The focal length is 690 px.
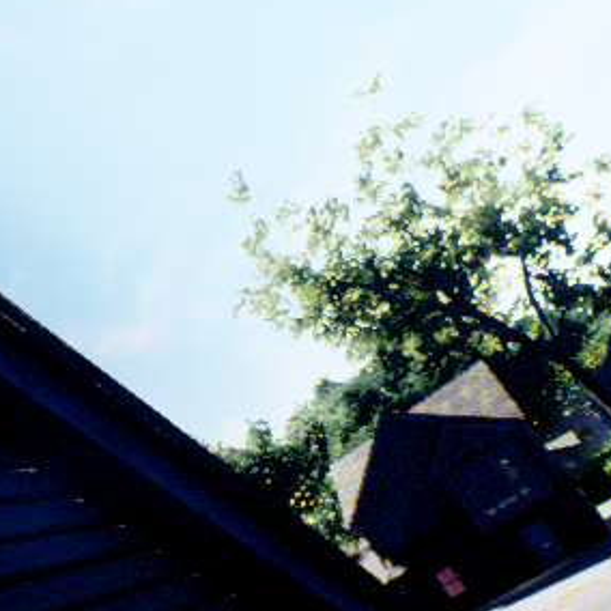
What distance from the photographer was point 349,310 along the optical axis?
32447 millimetres

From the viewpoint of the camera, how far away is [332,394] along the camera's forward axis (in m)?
79.7

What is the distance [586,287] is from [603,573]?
1094 centimetres

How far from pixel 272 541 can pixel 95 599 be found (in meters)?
0.93

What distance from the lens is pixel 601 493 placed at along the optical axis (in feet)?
185

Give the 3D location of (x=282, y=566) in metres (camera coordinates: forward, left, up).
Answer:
(2.98, 0.10, -1.17)

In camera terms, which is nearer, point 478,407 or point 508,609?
point 508,609

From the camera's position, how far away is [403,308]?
28.2 meters

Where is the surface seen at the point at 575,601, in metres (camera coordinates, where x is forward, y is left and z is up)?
(24.98, -9.08, -10.39)

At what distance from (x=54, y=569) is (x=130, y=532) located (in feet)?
1.95

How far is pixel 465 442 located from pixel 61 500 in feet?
122

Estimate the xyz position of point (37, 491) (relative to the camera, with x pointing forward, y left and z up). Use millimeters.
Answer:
(2554, 1078, -749)

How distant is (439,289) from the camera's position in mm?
28369

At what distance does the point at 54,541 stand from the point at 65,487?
0.32 metres

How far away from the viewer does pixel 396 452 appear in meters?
40.1

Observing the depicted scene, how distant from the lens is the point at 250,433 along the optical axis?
7640 cm

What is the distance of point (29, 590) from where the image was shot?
214 centimetres

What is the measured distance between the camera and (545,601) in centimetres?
2836

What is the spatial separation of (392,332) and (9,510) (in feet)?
91.1
